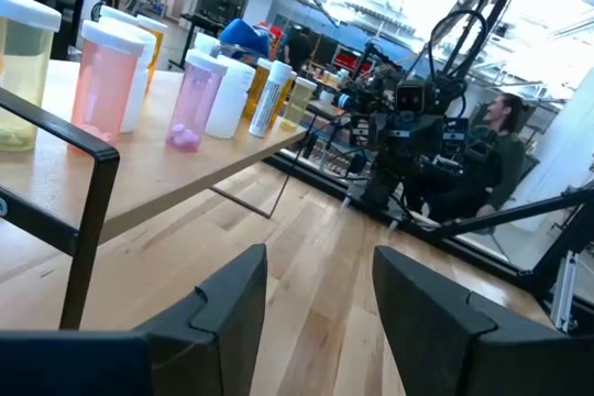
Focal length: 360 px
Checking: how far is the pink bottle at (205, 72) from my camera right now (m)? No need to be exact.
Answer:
around 0.22 metres
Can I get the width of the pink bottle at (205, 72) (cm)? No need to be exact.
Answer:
around 2 centimetres
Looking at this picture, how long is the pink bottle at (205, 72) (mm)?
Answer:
around 61 millimetres
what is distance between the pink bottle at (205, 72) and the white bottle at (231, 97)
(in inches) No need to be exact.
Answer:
around 3 inches
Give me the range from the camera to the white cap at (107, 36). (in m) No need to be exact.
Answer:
around 0.15 metres
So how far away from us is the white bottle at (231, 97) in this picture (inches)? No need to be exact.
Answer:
around 11 inches
